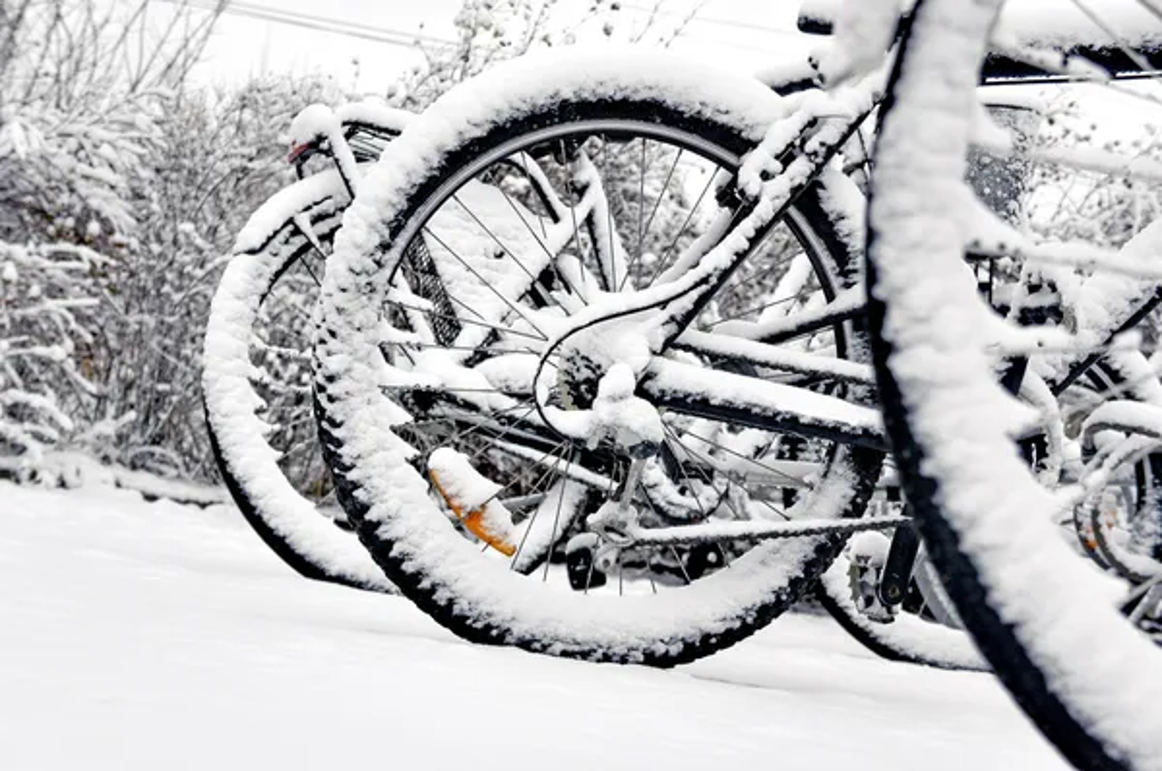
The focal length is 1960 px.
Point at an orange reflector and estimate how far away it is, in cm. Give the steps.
Position in the image: (473, 520)
Edges: (428, 473), (512, 555)
Span in the image = sqrt((512 - 428)^2 + (555 - 473)^2) = 117 px
Physical span: about 13.3 cm
Depth = focal length * physical span / span in the image = 1960 * 13.3 / 117 = 222.8 cm
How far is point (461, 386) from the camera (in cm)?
237.8
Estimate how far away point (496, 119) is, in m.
2.067
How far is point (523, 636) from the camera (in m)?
2.085
